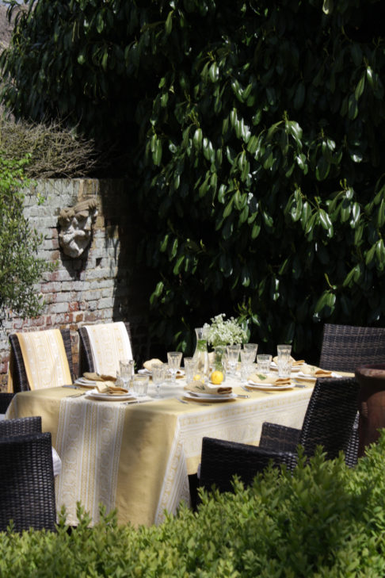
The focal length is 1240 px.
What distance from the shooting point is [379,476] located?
3267mm

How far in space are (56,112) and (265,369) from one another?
5526 mm

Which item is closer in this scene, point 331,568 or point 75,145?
point 331,568

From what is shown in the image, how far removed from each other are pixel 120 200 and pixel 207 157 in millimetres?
1823

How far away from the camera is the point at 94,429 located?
5856 millimetres

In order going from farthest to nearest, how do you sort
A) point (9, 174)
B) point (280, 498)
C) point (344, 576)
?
point (9, 174), point (280, 498), point (344, 576)

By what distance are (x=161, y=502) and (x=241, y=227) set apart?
4.65m

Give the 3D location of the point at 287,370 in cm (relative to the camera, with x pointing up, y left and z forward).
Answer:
(-45, -52, 686)

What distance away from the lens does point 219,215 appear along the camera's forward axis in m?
9.97

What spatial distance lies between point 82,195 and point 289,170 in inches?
91.0

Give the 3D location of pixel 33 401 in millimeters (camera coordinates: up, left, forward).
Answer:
(-564, 796, 6212)

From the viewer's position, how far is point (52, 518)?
4.67 meters

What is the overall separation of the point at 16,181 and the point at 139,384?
4072 millimetres

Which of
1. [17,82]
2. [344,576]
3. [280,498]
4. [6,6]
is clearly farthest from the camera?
[6,6]

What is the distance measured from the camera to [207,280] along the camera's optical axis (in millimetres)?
10329

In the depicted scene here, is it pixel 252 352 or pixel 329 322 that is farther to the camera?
pixel 329 322

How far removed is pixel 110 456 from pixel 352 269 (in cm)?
386

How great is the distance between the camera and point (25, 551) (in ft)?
8.60

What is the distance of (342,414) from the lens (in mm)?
5445

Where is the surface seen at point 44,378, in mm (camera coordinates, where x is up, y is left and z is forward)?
(-544, 898, 7538)

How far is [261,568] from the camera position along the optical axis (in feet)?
8.25

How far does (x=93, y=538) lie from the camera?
8.62 feet

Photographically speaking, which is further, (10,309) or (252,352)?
(10,309)
